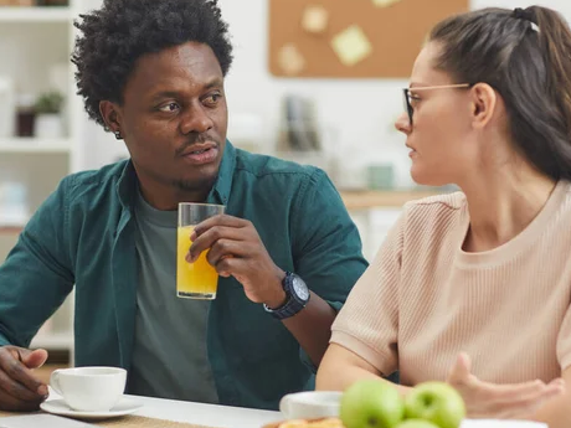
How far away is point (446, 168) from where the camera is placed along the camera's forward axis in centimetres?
162

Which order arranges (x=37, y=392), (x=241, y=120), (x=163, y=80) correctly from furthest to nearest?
(x=241, y=120) → (x=163, y=80) → (x=37, y=392)

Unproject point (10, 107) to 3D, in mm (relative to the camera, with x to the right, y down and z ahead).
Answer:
(-1176, -457, 4484)

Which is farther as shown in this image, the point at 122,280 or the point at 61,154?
the point at 61,154

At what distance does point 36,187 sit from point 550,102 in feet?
11.2

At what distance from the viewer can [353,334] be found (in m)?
1.66

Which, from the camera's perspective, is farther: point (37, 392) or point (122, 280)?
point (122, 280)

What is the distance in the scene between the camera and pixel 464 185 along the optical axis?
5.35 feet

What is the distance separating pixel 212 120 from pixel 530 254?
0.66 meters

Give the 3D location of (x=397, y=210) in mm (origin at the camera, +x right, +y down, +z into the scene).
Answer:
(432, -14, 4009)

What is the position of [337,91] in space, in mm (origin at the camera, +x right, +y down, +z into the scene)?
(230, -549, 4655)

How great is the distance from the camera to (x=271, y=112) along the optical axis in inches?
183

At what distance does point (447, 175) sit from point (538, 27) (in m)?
0.27

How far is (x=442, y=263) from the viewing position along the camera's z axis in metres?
1.67

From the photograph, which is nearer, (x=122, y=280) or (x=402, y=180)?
(x=122, y=280)

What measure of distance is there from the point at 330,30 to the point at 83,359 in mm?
2852

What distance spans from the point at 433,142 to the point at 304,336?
44 cm

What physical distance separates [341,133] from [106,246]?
8.76 feet

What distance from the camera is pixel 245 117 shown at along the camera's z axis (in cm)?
435

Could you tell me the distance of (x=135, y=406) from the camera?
5.03 ft

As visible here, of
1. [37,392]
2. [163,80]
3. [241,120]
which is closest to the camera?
[37,392]

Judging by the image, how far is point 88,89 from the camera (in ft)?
6.93

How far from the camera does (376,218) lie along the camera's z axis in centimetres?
401
